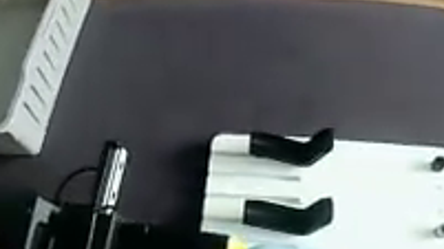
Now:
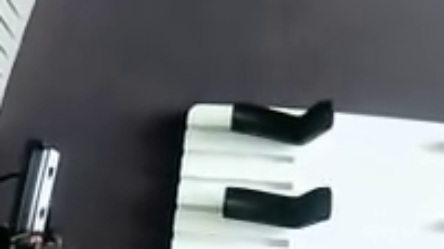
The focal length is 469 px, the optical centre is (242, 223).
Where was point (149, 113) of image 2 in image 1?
[177, 142]
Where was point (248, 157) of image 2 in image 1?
[263, 177]
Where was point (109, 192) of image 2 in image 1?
[144, 207]
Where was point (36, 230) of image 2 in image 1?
[111, 205]
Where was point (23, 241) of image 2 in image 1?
[102, 211]
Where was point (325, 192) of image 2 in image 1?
[328, 202]
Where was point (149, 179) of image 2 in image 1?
[179, 196]
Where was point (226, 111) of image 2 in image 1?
[244, 139]
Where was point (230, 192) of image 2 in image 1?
[249, 204]
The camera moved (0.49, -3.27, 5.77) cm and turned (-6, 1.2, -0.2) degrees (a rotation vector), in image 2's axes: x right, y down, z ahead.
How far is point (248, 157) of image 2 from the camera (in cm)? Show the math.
In image 1: (263, 177)
Lens distortion: small
Corrected for the turn = (263, 177) rotated by (6, -1.2, 0.2) degrees = (254, 127)
Parallax in y = 127 - 157 = -30 px
Pixels from centre = 127 - 223 = -96 px
Depth = (focal length * move down - pixels from centre * move ahead) / parallax = (469 * (-3.27) - (-96) * 5.77) / (-30) = (-1533.63 - (-553.92)) / (-30) = -979.71 / (-30) = 32.7 cm
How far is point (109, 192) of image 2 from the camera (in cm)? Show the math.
In image 1: (144, 207)
Lens distortion: small
Corrected for the turn = (144, 207) rotated by (6, -1.2, 0.2) degrees = (133, 157)
Parallax in y = 157 - 192 = -35 px
Pixels from centre = 157 - 223 = -66 px
Depth = (focal length * move down - pixels from centre * move ahead) / parallax = (469 * (-3.27) - (-66) * 5.77) / (-35) = (-1533.63 - (-380.82)) / (-35) = -1152.81 / (-35) = 32.9 cm
